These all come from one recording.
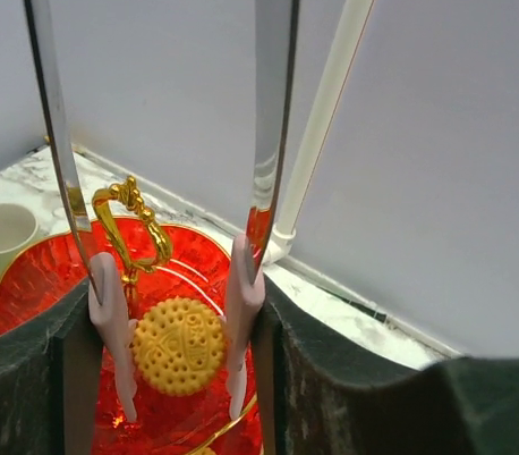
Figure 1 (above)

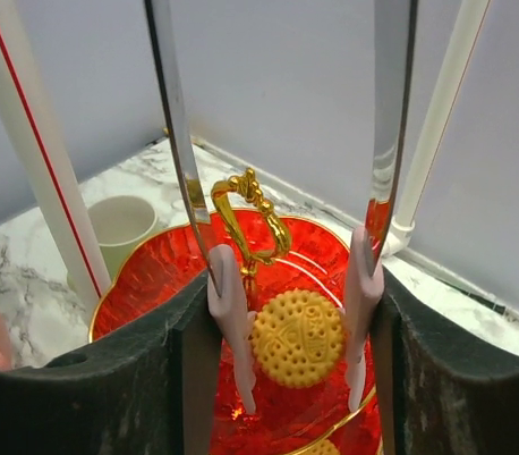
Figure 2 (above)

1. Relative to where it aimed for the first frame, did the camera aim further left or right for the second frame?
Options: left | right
left
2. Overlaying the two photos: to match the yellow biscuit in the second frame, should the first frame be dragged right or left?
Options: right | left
right
